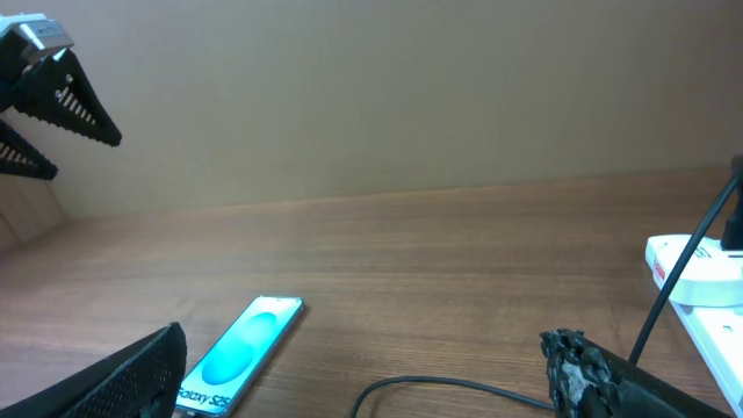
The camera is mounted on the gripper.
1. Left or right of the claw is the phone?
left
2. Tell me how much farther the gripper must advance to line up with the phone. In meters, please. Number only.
0.174
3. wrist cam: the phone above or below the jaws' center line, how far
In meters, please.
0.209 down
